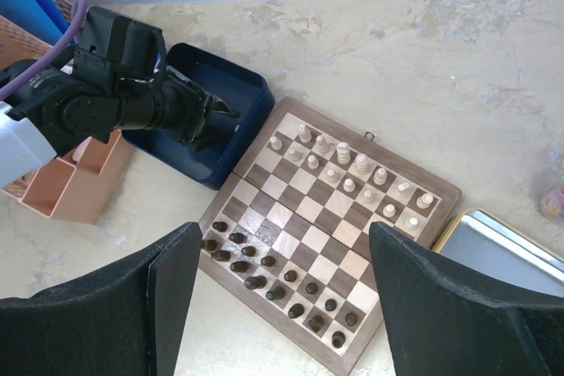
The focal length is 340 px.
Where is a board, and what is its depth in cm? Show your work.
Position in the image: (302, 219)
Edge pixels: (262, 316), (373, 142)
Span in the image = √((373 − 262)² + (316 − 142)²) = 206 px
Real span ≈ 28.7 cm
Distance from the camera = focal length × real span ÷ span in the image = 340 × 28.7 ÷ 206 = 47.4 cm
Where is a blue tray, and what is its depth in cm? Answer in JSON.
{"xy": [224, 78], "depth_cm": 57.8}
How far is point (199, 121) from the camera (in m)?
0.446
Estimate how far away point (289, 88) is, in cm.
55.4
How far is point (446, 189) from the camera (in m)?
0.449
